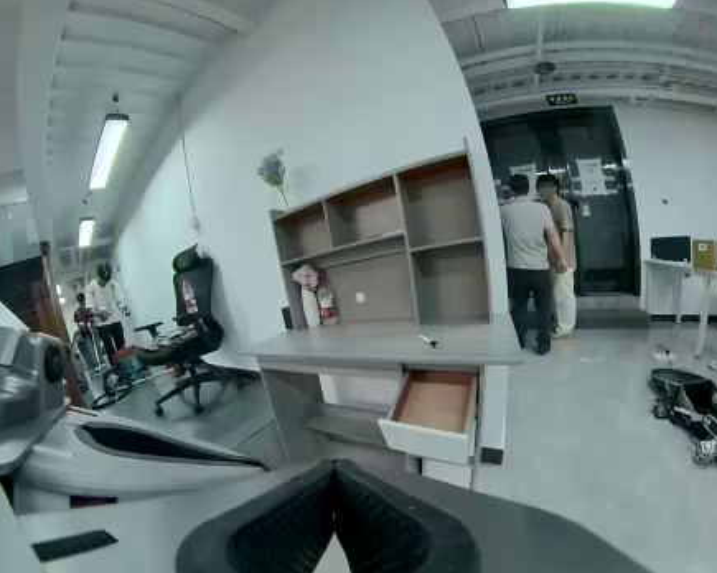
> Which is at less depth: the point at <328, 340> or the point at <317, 391>?
the point at <328, 340>
> Let me know the depth of the point at <539, 470>. Give it in centimeters.
approximately 78.9 centimetres
> Which is nearer to the camera, would you say: the point at <178, 288> or the point at <317, 400>?
the point at <317, 400>
